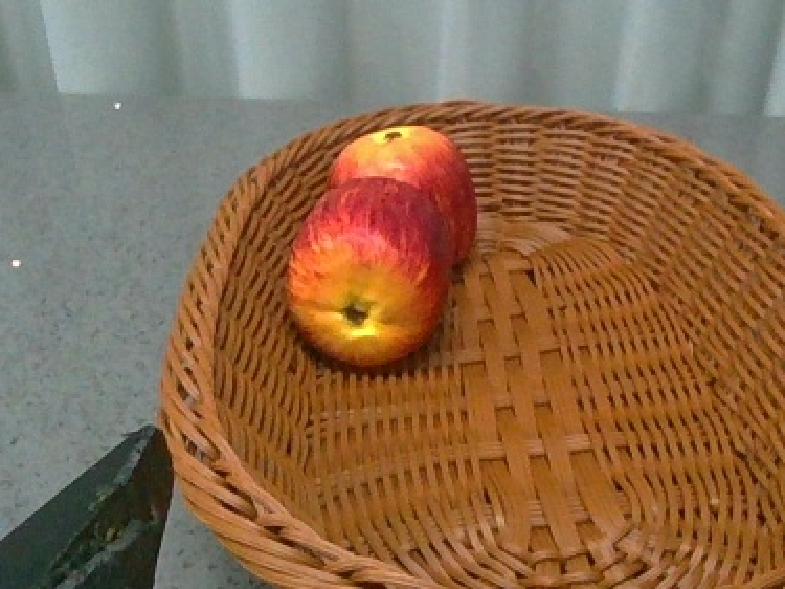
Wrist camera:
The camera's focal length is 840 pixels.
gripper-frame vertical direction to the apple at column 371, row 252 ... down
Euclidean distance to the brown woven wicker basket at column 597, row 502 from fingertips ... 19 cm
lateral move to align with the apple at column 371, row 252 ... left by 3 cm
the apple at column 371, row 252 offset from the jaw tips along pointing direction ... 19 cm
